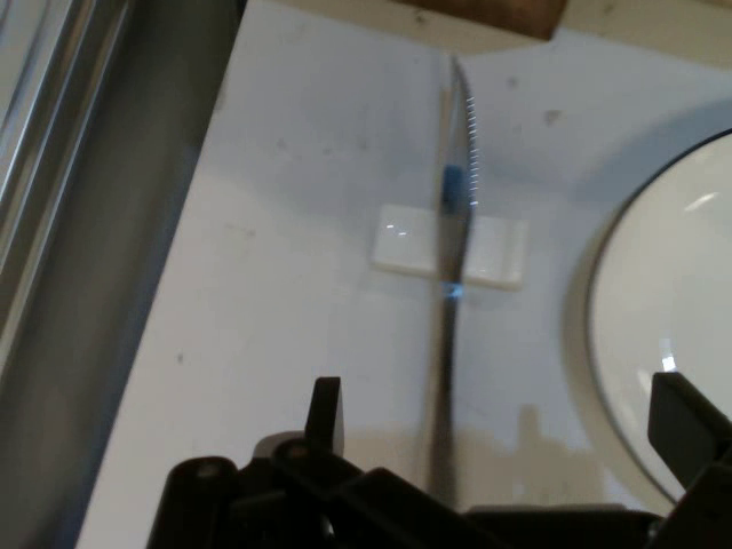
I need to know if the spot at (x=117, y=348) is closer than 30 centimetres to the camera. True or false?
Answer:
false
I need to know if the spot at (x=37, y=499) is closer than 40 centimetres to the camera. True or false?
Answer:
false
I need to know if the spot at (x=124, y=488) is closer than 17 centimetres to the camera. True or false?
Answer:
false
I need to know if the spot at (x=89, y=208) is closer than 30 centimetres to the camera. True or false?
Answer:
false
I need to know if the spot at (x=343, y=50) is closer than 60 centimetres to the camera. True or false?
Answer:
true
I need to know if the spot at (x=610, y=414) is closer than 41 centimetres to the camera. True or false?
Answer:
true
